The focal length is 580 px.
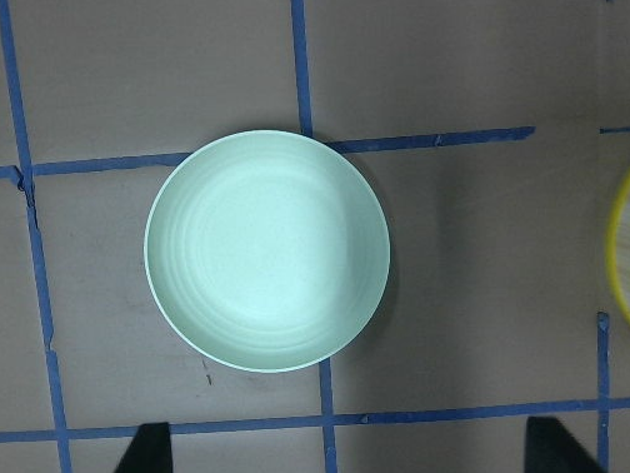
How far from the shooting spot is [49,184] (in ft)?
1.599

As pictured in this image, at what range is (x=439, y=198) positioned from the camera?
0.490 m

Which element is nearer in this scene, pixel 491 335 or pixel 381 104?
pixel 381 104

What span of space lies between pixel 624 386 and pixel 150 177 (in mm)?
449

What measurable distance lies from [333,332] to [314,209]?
0.105 metres

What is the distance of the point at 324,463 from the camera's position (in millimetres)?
527

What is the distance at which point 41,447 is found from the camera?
52.5cm

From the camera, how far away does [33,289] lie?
19.75 inches

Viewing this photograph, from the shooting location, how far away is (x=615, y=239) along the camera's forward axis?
0.477 meters

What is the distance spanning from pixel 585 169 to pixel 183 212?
0.336 m

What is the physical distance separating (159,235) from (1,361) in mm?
191

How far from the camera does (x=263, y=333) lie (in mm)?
501

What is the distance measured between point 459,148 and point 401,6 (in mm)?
123

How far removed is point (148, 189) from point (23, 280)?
5.46 inches

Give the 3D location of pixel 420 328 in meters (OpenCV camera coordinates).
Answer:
(0.092, 0.080, 0.508)

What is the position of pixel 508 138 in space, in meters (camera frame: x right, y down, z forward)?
(0.159, -0.081, 0.482)

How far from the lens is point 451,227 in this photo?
49.3 centimetres

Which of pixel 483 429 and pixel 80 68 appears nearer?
pixel 80 68

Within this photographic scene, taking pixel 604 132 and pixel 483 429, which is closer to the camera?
pixel 604 132

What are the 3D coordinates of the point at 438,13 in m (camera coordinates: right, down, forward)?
(0.099, -0.179, 0.466)

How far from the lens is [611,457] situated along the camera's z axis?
0.526 m
